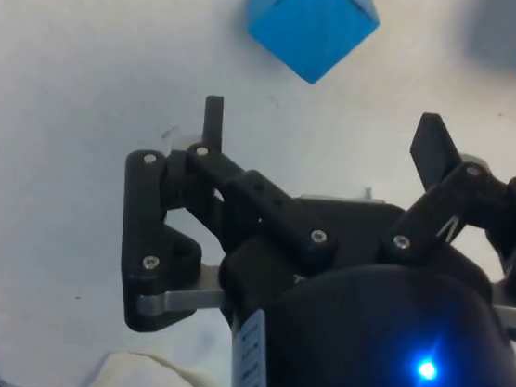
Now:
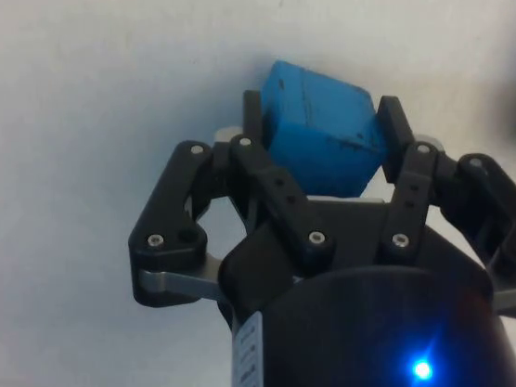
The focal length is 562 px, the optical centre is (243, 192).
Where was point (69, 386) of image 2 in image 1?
[39, 284]
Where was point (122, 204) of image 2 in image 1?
[108, 90]
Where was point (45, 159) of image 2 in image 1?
[38, 34]
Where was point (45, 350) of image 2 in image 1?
[19, 243]
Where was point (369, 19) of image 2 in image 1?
out of view
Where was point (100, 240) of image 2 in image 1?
[84, 128]
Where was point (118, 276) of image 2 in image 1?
[97, 167]
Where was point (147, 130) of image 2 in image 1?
[139, 13]
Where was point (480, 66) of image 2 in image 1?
out of view
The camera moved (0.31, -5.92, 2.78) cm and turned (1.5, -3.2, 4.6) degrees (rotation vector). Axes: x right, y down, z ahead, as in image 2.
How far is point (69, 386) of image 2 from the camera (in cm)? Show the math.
In image 1: (39, 284)
Lens distortion: small
Without the rotation = (39, 284) rotated by (-1.5, 3.2, -4.6) degrees = (81, 312)
Parallax in y = 312 - 386 = -74 px
Pixels from centre = 312 - 192 = 120 px
Depth = (focal length * move down - pixels from centre * move ahead) / parallax = (562 * (-5.92) - 120 * 2.78) / (-74) = (-3327.04 - 333.6) / (-74) = -3660.64 / (-74) = 49.5 cm
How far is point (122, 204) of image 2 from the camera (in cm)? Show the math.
In image 1: (108, 90)
Lens distortion: small
Without the rotation = (108, 90) rotated by (-1.5, 3.2, -4.6) degrees = (134, 116)
Parallax in y = 116 - 204 = -88 px
Pixels from centre = 116 - 192 = -76 px
Depth = (focal length * move down - pixels from centre * move ahead) / parallax = (562 * (-5.92) - (-76) * 2.78) / (-88) = (-3327.04 - (-211.28)) / (-88) = -3115.76 / (-88) = 35.4 cm
